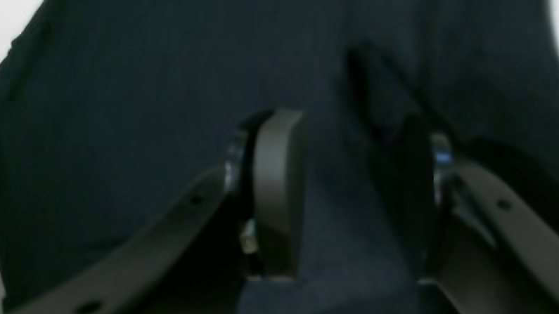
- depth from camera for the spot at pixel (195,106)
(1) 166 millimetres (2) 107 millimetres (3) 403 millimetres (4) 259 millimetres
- (4) 259 millimetres
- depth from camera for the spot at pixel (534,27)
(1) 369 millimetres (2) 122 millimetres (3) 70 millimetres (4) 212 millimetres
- (2) 122 millimetres
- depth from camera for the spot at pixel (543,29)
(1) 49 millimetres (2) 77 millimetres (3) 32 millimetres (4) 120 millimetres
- (4) 120 millimetres
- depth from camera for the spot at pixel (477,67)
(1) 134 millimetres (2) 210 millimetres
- (1) 134 millimetres
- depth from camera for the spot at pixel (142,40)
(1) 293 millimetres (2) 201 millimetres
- (1) 293 millimetres
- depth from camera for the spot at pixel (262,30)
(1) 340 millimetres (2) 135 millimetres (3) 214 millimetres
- (3) 214 millimetres
